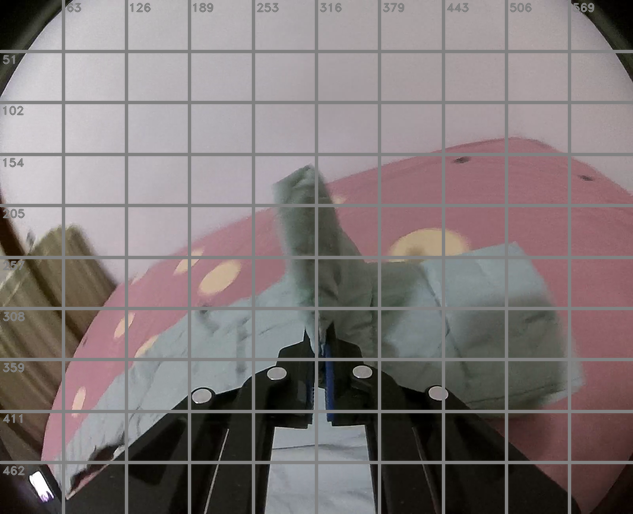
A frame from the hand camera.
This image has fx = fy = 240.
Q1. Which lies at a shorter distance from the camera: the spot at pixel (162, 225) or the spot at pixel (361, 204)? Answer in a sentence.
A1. The spot at pixel (361, 204) is the nearer one.

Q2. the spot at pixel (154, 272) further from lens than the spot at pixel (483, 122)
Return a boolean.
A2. true

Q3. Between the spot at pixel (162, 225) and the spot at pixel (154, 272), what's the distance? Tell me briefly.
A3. Just about 18.3 cm.

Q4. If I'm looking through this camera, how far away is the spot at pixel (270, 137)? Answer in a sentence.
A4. I'd estimate 61.1 cm.

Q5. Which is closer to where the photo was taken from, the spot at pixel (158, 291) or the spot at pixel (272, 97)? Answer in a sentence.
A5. The nearer one is the spot at pixel (272, 97).

